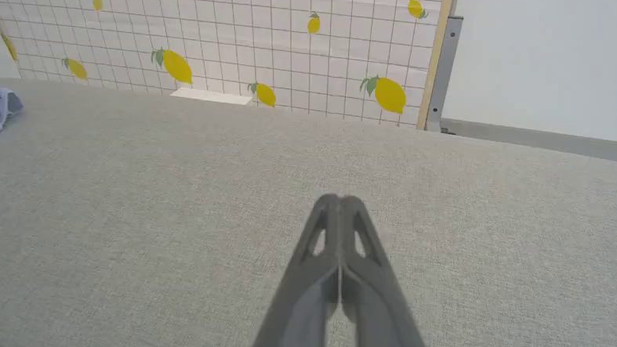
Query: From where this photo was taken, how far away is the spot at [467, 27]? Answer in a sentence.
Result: The estimated depth of the spot at [467, 27] from the camera is 97.7 cm.
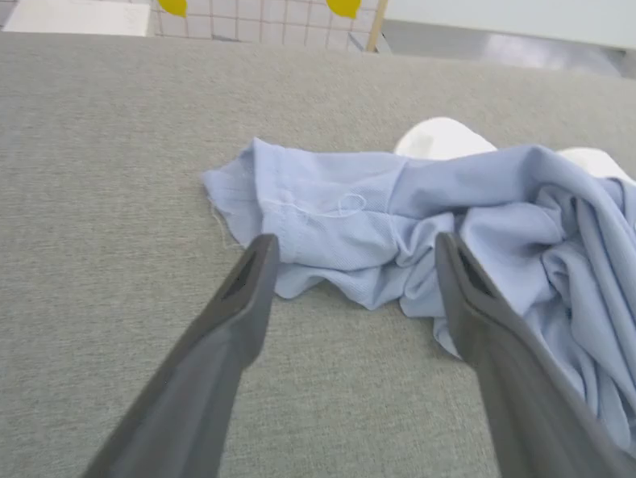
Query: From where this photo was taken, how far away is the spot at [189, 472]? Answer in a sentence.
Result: The estimated depth of the spot at [189, 472] from the camera is 6.2 cm.
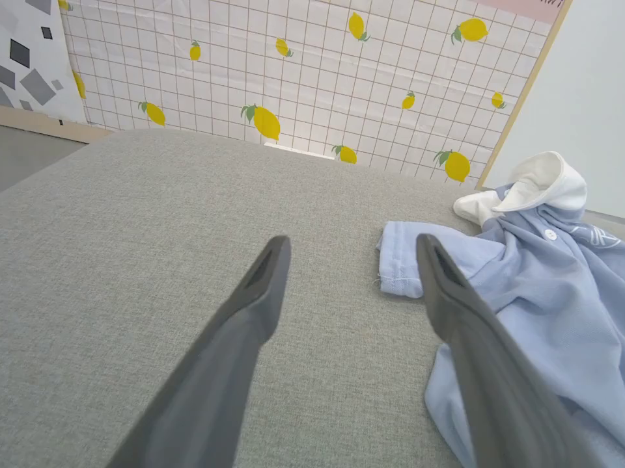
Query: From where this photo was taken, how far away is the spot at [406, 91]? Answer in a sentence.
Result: The estimated depth of the spot at [406, 91] from the camera is 81.7 cm.
